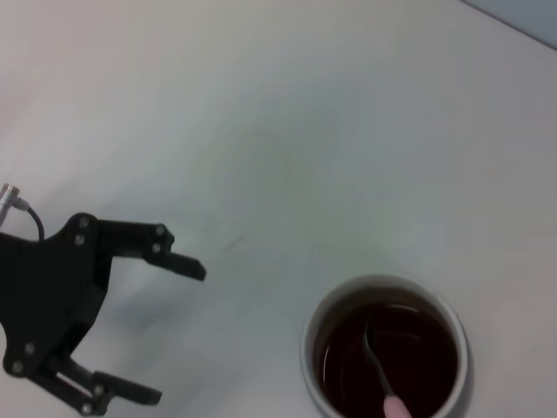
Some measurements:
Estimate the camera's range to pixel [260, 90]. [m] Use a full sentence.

The depth of pixel [260, 90] is 0.449 meters.

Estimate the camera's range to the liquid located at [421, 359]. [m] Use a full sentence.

The depth of the liquid located at [421, 359] is 0.317 meters.

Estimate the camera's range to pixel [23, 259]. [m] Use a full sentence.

The depth of pixel [23, 259] is 0.271 meters.

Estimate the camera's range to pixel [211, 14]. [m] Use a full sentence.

The depth of pixel [211, 14] is 0.501 meters.

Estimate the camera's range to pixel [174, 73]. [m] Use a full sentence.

The depth of pixel [174, 73] is 0.480 meters.

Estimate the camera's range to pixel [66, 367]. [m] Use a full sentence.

The depth of pixel [66, 367] is 0.250 meters.

